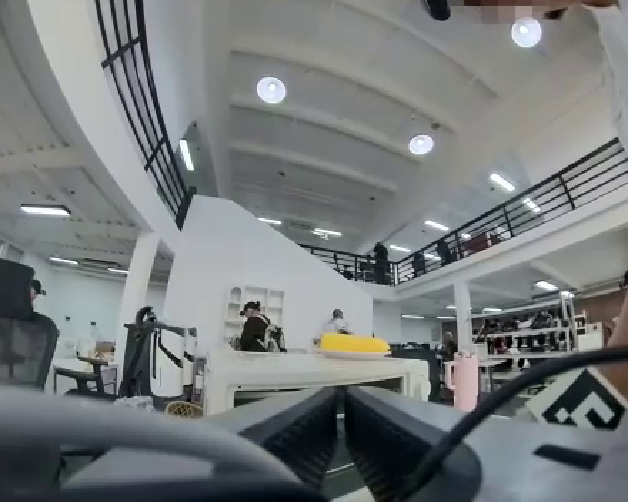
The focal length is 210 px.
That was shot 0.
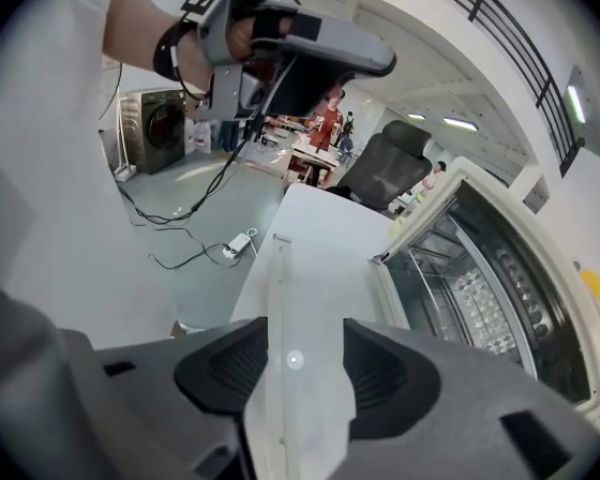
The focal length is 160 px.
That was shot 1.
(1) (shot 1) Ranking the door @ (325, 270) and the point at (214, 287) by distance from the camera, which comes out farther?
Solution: the point at (214, 287)
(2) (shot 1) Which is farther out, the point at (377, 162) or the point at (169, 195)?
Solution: the point at (169, 195)
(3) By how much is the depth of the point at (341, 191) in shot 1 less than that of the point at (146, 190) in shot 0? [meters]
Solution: 1.36 m
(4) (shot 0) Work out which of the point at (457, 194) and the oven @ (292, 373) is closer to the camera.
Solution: the oven @ (292, 373)
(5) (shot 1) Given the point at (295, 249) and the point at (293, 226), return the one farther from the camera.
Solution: the point at (293, 226)
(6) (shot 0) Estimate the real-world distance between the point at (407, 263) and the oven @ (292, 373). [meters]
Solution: approx. 7.33 m
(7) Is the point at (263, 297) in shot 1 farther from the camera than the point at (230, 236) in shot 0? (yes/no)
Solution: no
